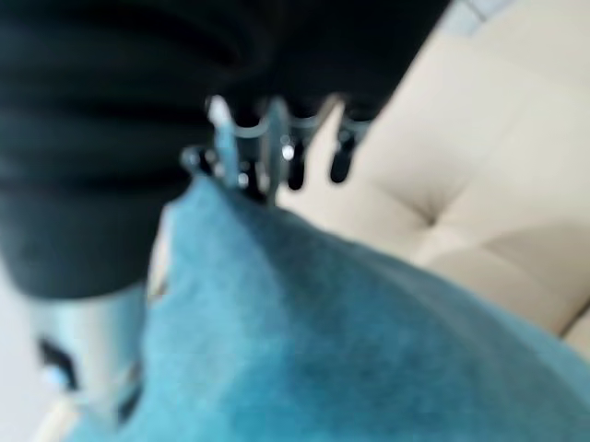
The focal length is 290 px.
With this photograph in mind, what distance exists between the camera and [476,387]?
78mm

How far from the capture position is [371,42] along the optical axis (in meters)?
0.066

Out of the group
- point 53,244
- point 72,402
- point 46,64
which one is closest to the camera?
point 46,64

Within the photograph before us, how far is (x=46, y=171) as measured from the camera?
61 millimetres

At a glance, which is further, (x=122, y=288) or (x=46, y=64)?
(x=122, y=288)

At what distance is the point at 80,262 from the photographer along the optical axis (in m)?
0.076

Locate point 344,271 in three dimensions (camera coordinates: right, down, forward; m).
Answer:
(0.019, 0.011, 0.087)

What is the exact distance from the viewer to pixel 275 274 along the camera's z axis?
0.084 metres

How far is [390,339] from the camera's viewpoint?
0.082 meters

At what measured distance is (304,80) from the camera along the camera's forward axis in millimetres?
73

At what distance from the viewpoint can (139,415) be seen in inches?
3.88

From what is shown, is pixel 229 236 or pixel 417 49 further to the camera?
pixel 229 236

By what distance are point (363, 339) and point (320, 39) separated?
74 mm

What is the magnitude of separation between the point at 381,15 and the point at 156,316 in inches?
4.38

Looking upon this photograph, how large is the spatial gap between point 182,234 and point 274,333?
0.157ft

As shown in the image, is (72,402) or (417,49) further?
(72,402)

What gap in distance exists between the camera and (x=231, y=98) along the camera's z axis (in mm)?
84

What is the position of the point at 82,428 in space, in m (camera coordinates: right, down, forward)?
(-0.076, 0.074, 0.111)

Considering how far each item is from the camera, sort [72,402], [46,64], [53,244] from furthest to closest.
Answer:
[72,402]
[53,244]
[46,64]

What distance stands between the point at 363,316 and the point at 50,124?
0.083m

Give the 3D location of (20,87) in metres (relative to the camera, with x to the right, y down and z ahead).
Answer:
(-0.046, -0.026, 0.051)

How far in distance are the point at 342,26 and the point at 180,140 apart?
0.043 meters
